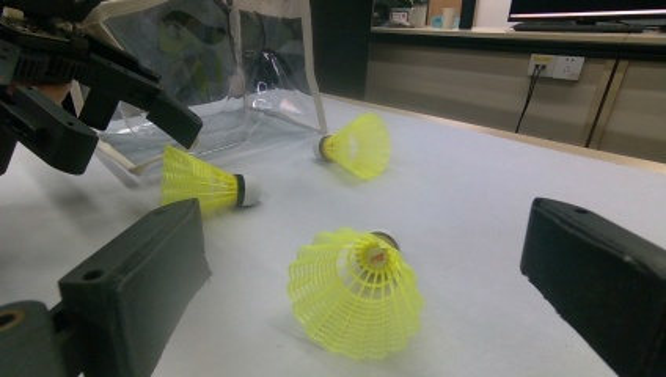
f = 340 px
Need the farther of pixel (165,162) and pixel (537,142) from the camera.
pixel (537,142)
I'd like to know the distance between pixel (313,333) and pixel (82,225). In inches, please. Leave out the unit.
8.6
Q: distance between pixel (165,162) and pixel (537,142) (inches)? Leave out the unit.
19.2
